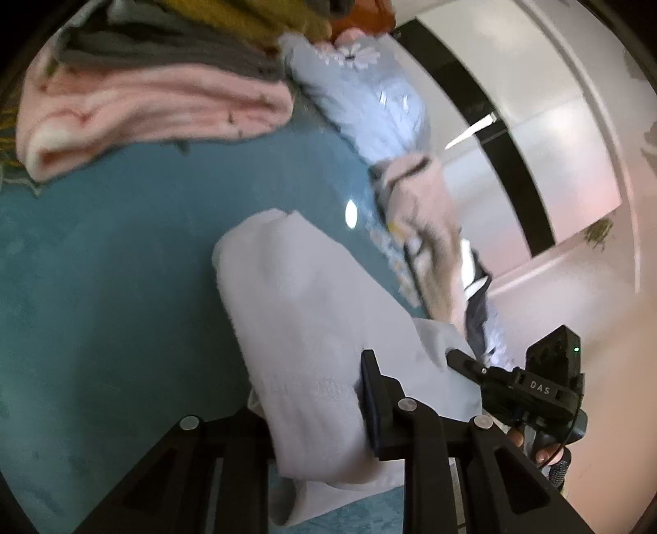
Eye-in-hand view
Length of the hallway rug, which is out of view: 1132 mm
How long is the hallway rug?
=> The hallway rug is 1132 mm long.
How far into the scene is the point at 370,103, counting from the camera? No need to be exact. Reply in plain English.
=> 713 mm, roughly.
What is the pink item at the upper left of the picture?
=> It is a folded piece of soft pink fabric lying on the teal surface.
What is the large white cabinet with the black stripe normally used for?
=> Storing clothes and other belongings
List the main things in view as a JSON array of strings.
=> ["white cloth", "black gripper jaws", "teal surface", "folded pink fabric", "folded grey fabric", "light blue fabric with a white flower", "white cabinet with a black stripe", "black device marked DAS"]
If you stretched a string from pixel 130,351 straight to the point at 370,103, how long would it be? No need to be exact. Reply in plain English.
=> It's about 955 mm.
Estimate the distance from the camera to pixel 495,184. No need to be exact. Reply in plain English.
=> Roughly 1448 mm from the viewpoint.
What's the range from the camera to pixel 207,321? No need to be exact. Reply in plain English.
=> Roughly 137 mm from the viewpoint.
